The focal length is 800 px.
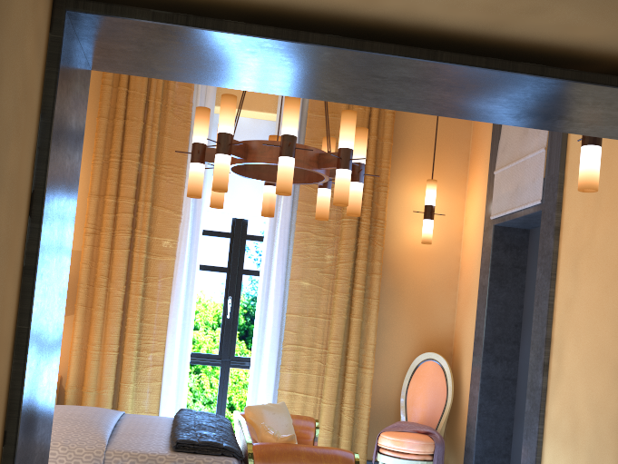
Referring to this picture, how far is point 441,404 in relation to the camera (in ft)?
21.1

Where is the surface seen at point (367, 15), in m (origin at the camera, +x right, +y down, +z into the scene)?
(0.18, -0.64, 2.47)

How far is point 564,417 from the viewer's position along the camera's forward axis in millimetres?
4682

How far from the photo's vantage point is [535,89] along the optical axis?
8.90 ft

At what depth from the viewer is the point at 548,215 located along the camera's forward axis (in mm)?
5176

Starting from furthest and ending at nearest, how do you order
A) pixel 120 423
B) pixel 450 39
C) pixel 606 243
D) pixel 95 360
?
1. pixel 95 360
2. pixel 120 423
3. pixel 606 243
4. pixel 450 39

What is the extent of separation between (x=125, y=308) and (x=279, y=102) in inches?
82.8

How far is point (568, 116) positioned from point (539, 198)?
2.41m

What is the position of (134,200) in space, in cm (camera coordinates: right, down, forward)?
(-138, -25, 638)

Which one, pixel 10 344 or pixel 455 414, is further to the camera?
pixel 455 414

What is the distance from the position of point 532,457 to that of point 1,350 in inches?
147

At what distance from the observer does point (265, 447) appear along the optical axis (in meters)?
4.23

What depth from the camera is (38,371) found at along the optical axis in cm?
247

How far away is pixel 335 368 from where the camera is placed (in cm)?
643

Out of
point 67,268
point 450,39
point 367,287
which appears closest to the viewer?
point 450,39

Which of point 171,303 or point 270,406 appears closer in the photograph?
point 270,406

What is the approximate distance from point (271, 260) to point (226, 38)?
4.17m

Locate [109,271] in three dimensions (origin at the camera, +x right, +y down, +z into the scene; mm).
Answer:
(-1573, 315, 6315)

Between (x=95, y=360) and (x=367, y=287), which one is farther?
(x=367, y=287)

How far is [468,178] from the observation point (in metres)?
6.98

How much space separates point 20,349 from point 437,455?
4.39 meters

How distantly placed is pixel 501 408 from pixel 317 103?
2849mm

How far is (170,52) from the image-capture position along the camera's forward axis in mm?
2690
